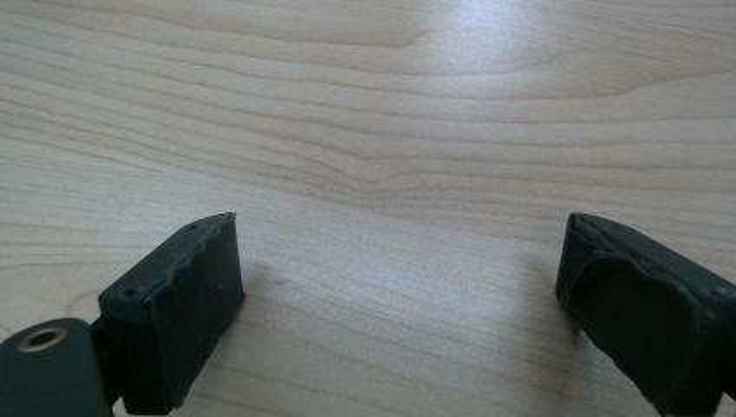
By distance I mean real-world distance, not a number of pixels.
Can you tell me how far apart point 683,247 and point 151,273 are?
0.137 metres

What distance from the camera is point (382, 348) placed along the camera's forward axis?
3.81 inches

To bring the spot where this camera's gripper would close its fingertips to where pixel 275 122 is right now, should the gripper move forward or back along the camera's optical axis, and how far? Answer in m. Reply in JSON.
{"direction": "forward", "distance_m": 0.018}

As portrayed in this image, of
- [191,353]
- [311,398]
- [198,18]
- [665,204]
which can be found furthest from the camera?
[198,18]

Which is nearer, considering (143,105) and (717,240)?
(717,240)

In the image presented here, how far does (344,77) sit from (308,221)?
60 millimetres

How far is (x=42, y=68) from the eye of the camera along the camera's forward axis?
14.2 centimetres

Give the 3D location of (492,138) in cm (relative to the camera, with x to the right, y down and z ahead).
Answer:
(4.2, -2.4, 12.8)

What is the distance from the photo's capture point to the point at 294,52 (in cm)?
14.6

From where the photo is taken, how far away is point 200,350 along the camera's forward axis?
6.9cm

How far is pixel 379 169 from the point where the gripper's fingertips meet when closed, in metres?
0.022

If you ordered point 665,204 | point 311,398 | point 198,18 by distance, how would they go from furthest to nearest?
1. point 198,18
2. point 665,204
3. point 311,398

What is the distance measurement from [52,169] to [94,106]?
0.027 meters

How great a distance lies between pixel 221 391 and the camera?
92mm

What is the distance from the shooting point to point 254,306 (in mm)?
102

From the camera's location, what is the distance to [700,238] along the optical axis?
111mm

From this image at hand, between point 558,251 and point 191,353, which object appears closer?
point 191,353

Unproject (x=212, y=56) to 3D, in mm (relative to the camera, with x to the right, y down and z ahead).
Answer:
(-60, -59, 145)

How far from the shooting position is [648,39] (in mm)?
150

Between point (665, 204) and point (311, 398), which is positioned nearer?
point (311, 398)

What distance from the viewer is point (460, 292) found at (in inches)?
4.07

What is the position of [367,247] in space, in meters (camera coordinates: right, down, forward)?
(0.000, 0.011, 0.110)

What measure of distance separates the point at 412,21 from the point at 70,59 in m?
0.135

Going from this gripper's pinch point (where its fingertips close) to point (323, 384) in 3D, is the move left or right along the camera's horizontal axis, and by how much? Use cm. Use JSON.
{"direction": "left", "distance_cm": 2.0}

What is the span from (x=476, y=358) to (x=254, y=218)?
73mm

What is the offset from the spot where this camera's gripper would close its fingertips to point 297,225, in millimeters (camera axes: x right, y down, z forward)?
(-30, -2, 1)
